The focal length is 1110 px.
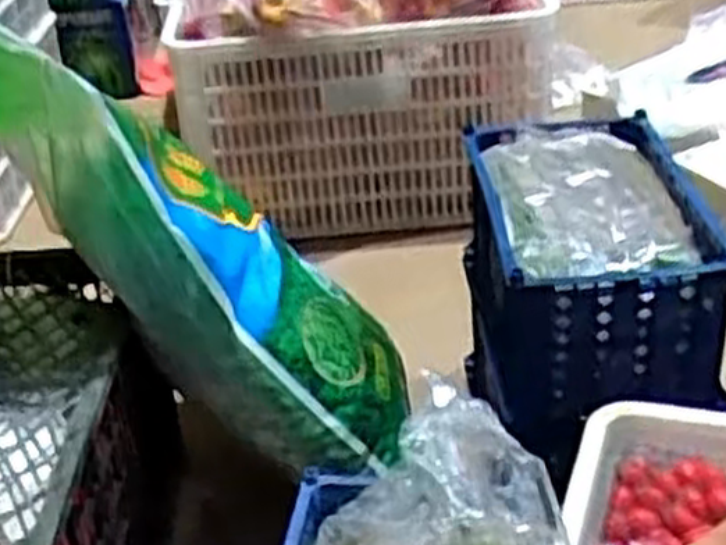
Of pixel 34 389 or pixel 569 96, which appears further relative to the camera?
pixel 569 96

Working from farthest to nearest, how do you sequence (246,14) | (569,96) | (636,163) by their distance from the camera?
(569,96) > (246,14) > (636,163)

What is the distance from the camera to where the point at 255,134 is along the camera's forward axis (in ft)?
5.765

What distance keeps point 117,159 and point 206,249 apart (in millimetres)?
124

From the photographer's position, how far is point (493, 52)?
171.2 centimetres

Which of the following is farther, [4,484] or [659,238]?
[659,238]

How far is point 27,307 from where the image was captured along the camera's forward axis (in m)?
1.160

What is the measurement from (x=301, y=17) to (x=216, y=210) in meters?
0.606

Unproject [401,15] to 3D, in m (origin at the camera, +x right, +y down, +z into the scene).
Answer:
(0.057, -0.381, 1.648)

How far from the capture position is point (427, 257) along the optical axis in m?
1.749

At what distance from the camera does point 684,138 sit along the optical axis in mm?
1659

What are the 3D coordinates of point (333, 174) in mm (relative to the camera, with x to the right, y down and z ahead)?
(-48, -158, 1786)

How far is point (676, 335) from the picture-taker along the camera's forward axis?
1064 millimetres

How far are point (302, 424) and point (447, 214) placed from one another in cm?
81.4

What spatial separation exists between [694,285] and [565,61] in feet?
4.191

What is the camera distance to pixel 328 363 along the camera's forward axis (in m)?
1.151

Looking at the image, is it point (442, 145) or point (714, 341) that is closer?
point (714, 341)

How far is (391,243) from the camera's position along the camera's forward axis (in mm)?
1783

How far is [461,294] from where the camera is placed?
168.9 centimetres

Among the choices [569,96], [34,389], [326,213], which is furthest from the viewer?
[569,96]

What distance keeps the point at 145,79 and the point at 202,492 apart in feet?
4.475

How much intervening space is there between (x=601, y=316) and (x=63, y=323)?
54.1 centimetres

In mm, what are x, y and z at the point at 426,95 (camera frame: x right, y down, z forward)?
(97, -274, 1717)
